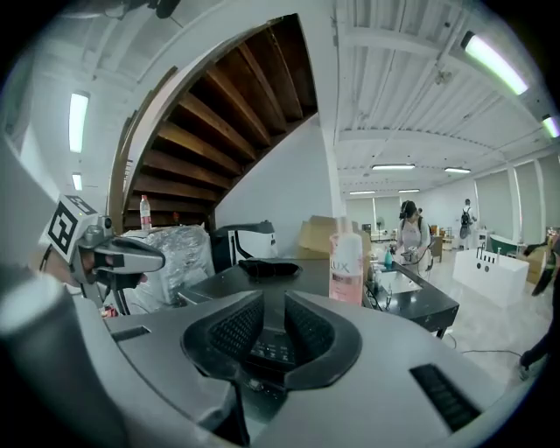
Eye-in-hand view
Tell me which of the surface at (395, 185) and the surface at (271, 103) is more distant from the lens. The surface at (395, 185).
Please compare the surface at (171, 235) and the surface at (283, 151) and say which is nearer to the camera. The surface at (171, 235).
What's the depth to the surface at (225, 133)? Approx. 41.2 inches.
Pick the farther one: the surface at (195, 247) or the surface at (204, 181). The surface at (204, 181).
